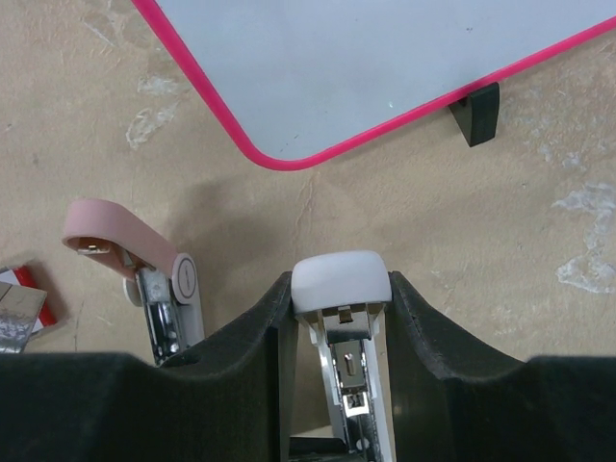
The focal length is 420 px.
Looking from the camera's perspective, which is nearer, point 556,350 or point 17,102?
point 556,350

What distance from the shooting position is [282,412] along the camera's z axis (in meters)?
0.09

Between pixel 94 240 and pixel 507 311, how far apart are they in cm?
19.8

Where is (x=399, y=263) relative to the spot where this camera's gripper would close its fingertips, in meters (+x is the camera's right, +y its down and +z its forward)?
(0.036, -0.001, 0.069)

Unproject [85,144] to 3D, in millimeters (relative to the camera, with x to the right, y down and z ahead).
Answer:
(-117, -45, 233)

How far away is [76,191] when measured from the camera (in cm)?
23.6

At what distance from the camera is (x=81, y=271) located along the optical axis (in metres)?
0.24

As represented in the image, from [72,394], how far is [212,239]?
198 millimetres

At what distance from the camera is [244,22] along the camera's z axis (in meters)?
0.13

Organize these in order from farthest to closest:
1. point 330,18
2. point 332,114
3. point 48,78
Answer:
point 48,78, point 332,114, point 330,18

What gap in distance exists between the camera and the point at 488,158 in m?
0.21

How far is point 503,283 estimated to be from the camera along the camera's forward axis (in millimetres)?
212

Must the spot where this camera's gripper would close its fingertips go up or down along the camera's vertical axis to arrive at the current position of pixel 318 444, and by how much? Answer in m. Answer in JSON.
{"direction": "down", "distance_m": 0.088}

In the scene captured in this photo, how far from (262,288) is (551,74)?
18.6 centimetres

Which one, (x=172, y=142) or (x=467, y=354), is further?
(x=172, y=142)

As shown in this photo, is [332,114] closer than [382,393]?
Yes

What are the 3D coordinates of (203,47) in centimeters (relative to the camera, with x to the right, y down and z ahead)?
(-3.3, -5.9, 13.8)

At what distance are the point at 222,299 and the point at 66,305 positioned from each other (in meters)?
0.09

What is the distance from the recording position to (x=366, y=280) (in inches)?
4.64

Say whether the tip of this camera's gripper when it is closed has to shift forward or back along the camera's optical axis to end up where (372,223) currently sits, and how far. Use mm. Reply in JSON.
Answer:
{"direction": "forward", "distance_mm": 69}

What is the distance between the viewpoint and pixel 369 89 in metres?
0.16

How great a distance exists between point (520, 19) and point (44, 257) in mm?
260

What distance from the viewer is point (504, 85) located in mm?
202

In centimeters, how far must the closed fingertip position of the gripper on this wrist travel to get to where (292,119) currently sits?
6.6

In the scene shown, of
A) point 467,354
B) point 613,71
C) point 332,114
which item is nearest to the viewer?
point 467,354

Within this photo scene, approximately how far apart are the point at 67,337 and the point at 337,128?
0.19 meters

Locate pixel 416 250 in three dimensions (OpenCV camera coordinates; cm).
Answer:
(5.7, 1.0, 21.6)
